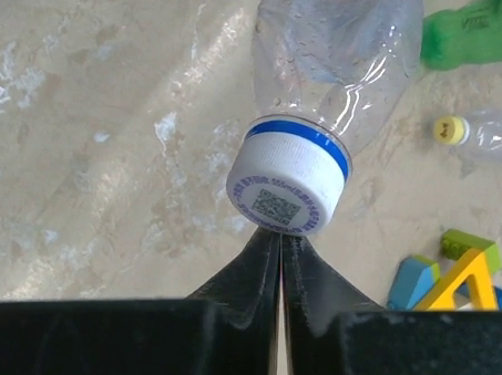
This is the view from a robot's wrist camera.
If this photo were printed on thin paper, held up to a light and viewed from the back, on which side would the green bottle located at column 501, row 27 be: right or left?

Left

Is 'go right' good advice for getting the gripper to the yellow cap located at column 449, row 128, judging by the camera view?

Yes

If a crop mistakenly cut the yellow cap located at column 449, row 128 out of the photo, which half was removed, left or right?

Right

